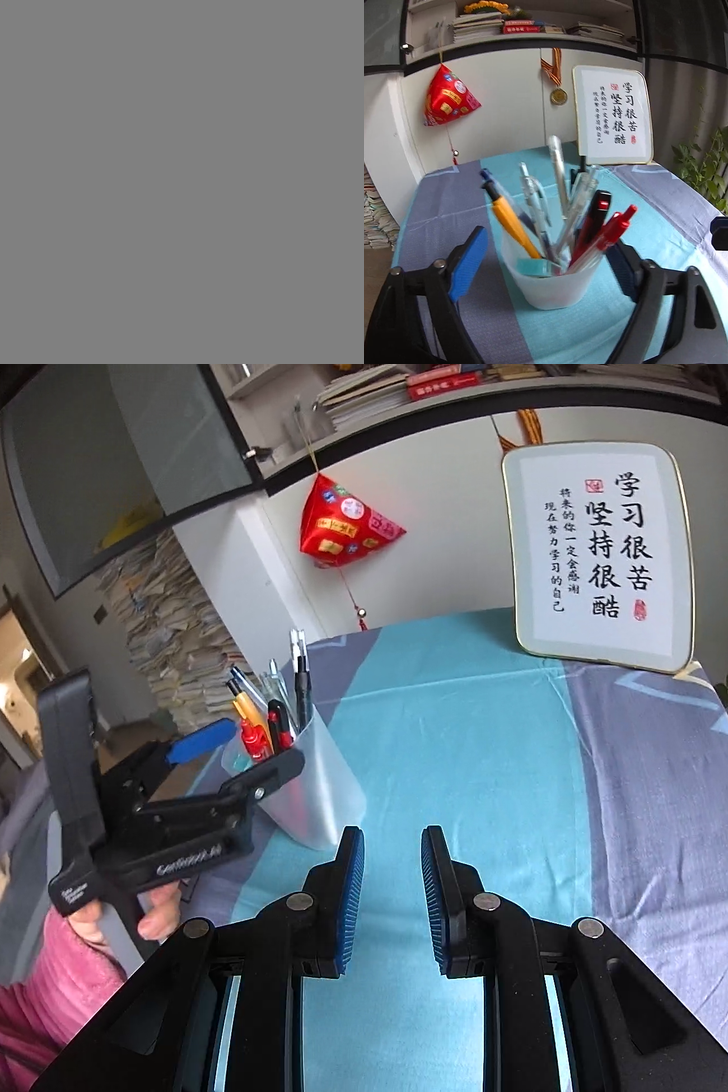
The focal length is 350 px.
From where this photo was taken, how far away is pixel (349, 867)? A rough figure will do.
9cm

From pixel (480, 470), how far is the framed calligraphy board seen at (599, 560)? A rough figure will do.
36cm

Distance from pixel (133, 769) to pixel (389, 847)? A rough figure will do.
18cm

